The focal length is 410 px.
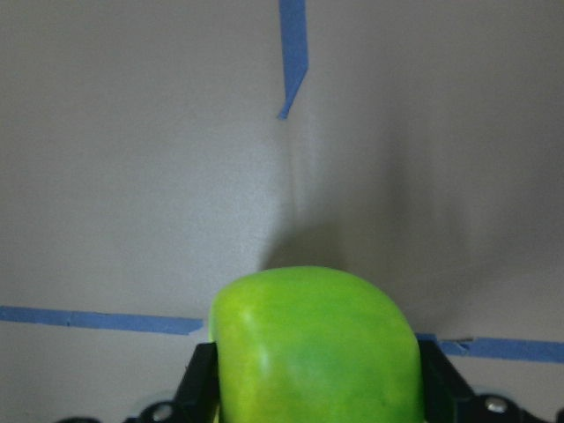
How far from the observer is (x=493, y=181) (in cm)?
17.2

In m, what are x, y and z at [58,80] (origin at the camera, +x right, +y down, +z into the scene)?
(-0.118, -0.068, 0.213)

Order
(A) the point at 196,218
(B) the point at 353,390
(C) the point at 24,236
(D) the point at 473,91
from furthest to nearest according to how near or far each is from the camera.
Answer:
(C) the point at 24,236, (A) the point at 196,218, (D) the point at 473,91, (B) the point at 353,390

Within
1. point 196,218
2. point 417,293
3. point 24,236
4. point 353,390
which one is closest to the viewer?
point 353,390

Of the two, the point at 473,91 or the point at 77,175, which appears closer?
the point at 473,91

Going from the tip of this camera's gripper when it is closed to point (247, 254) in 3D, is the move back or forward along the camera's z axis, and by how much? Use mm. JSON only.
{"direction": "forward", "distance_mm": 51}

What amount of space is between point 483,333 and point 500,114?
9.9 cm

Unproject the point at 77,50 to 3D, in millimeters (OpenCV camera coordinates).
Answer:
(-104, -81, 206)

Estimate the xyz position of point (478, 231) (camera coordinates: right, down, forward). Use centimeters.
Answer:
(8.5, 0.9, 17.9)

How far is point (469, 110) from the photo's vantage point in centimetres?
16.8

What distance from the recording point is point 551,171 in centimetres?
16.6

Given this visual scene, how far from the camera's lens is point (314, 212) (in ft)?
0.644

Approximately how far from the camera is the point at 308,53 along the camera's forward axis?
178 millimetres

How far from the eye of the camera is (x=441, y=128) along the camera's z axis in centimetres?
17.2

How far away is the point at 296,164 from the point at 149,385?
6.58 inches

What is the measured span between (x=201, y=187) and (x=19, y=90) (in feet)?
0.377

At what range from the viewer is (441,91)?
169 millimetres

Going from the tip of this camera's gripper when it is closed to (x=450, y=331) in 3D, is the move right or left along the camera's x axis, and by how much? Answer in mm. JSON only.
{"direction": "right", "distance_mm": 67}

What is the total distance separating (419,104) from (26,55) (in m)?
0.200

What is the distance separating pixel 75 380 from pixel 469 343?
240mm

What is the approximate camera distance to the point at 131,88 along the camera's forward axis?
0.204 meters

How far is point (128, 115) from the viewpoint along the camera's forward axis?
0.208 metres

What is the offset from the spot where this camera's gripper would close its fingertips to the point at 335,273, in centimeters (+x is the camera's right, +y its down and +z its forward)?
(1.0, -3.1, 1.4)

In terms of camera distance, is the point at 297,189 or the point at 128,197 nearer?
the point at 297,189

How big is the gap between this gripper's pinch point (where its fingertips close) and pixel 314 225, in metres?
0.064

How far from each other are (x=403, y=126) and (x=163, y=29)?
11.9 centimetres

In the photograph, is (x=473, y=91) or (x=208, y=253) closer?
(x=473, y=91)
